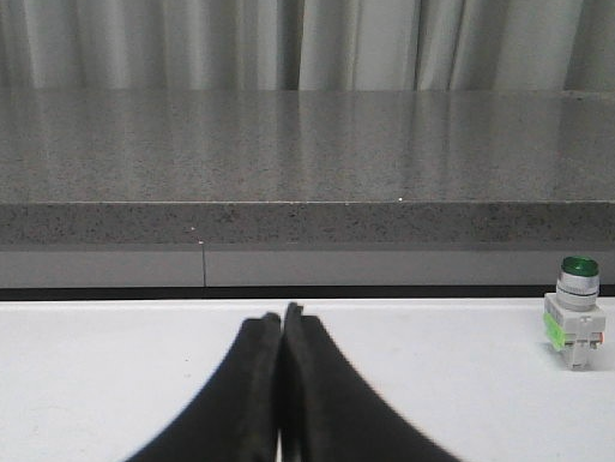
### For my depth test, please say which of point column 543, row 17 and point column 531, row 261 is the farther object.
point column 543, row 17

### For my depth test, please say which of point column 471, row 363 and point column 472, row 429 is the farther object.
point column 471, row 363

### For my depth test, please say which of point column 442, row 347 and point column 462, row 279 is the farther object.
point column 462, row 279

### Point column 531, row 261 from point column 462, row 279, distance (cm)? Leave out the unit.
6.3

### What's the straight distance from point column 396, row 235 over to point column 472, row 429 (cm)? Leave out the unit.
18.4

